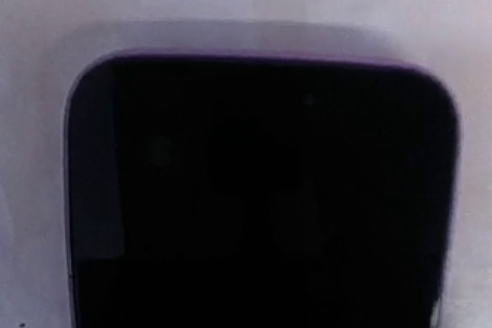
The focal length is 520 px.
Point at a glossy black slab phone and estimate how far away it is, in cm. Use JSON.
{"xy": [263, 201], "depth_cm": 9.3}
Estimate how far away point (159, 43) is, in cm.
9.6
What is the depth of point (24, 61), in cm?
9.6
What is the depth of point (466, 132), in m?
0.101
